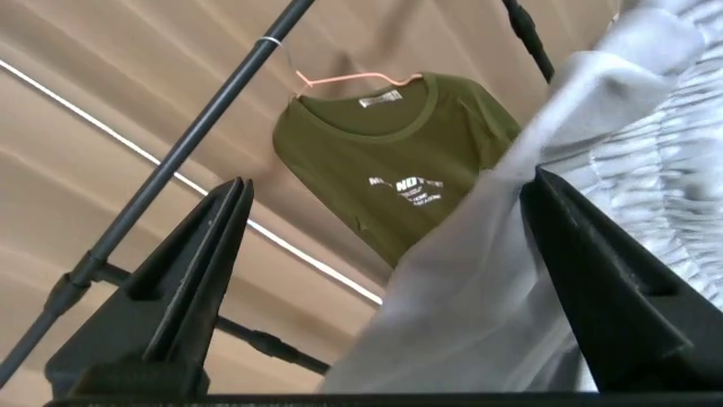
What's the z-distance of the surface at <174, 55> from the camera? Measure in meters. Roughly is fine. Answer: About 0.53 m from the camera.
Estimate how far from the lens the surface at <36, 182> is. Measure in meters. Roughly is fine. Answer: Roughly 0.49 m.
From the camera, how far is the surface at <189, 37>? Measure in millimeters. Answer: 531 mm from the camera.
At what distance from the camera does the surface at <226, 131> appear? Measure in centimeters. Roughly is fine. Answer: Roughly 60 cm.
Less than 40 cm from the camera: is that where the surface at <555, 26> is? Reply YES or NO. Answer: NO.
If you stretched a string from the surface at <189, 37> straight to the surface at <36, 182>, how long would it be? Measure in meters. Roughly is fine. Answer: Close to 0.29 m.
